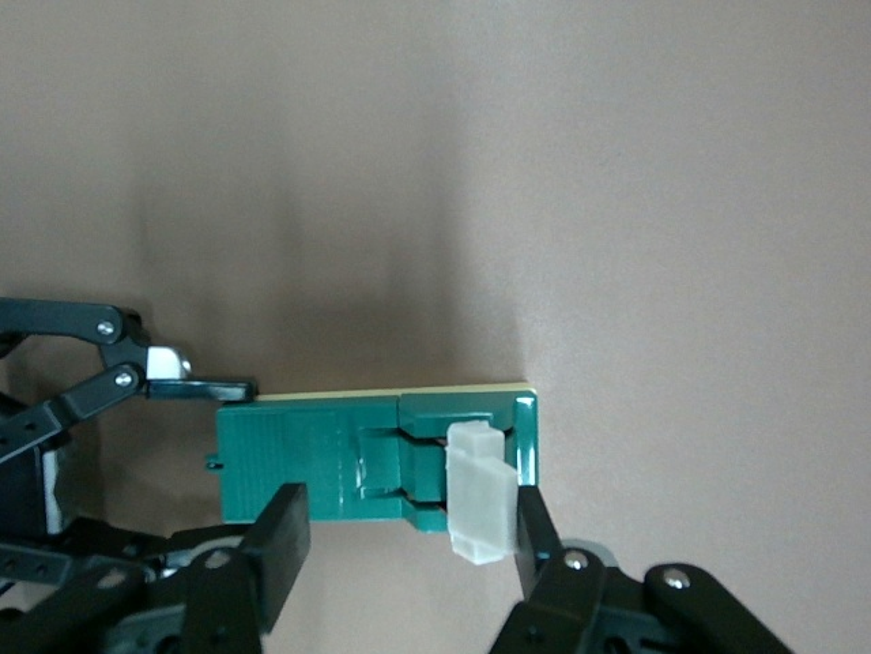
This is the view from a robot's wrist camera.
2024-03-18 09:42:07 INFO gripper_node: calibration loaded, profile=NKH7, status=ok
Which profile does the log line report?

NKH7

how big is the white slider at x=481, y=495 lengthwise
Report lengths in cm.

4.2 centimeters

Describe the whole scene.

A green plastic object with a pale yellow edge and a white piece on it sits against a plain greyish-beige surface. Black mechanical grippers reach in from the left and the bottom, and soft shadows fall on the surface above the object.

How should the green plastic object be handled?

Hold it gently by its sides and avoid forcing the white piece attached to it.

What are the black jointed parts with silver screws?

Robot gripper parts

